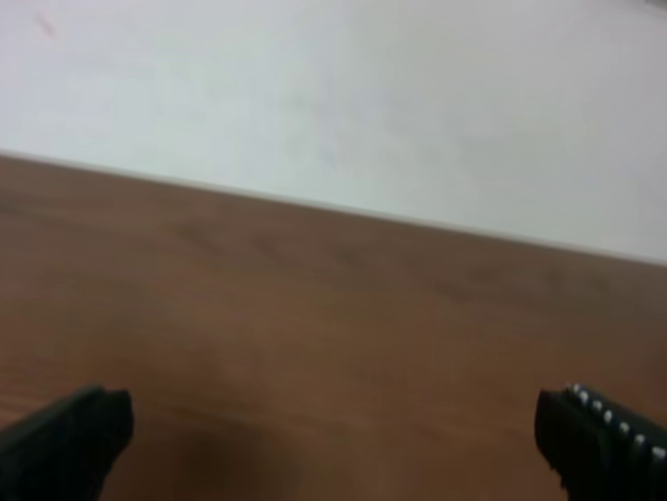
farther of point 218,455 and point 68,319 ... point 68,319
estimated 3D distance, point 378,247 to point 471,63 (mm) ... 266
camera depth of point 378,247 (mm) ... 634
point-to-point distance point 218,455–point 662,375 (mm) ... 570
